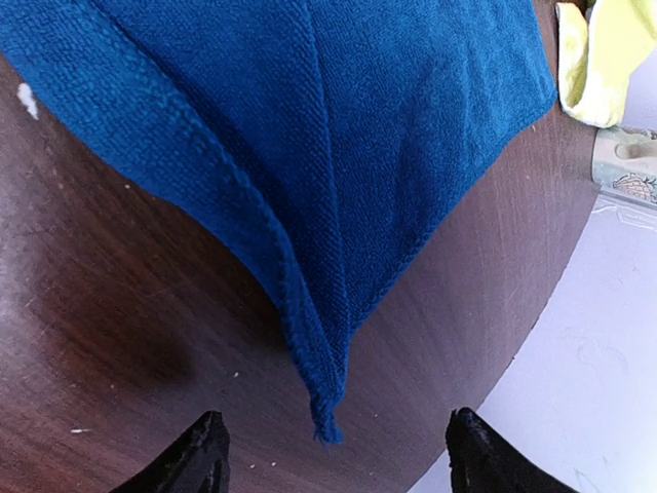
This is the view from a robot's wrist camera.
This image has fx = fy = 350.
Best lateral move for the gripper to clear the yellow-green towel at column 601, row 51: left.
Relative to the blue towel at column 318, row 128, the yellow-green towel at column 601, row 51 is on the right in the image.
toward the blue towel at column 318, row 128, the camera-relative depth direction for the yellow-green towel at column 601, row 51: closer
Considering only the image's vertical axis, the way the blue towel at column 318, row 128 lies from the yellow-green towel at column 601, row 51 is down.
